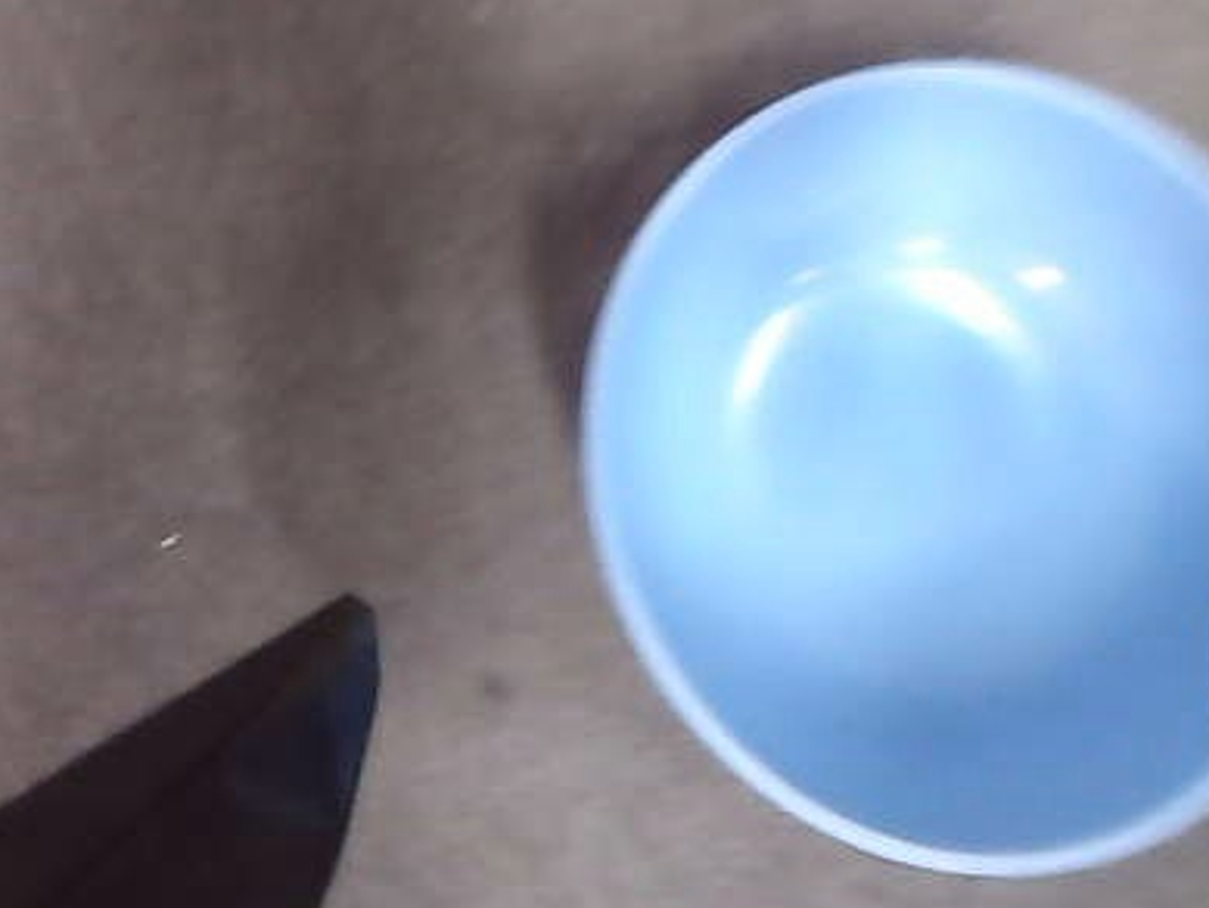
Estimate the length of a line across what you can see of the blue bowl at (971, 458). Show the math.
Physical size ≈ 13.8 cm
Edge pixels: (759, 790), (1176, 139)
Apparent size = √((1176 - 759)² + (790 - 139)²) = 773 px
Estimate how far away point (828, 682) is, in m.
0.26
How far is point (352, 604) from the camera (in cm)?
11.9
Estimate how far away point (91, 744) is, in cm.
24.7
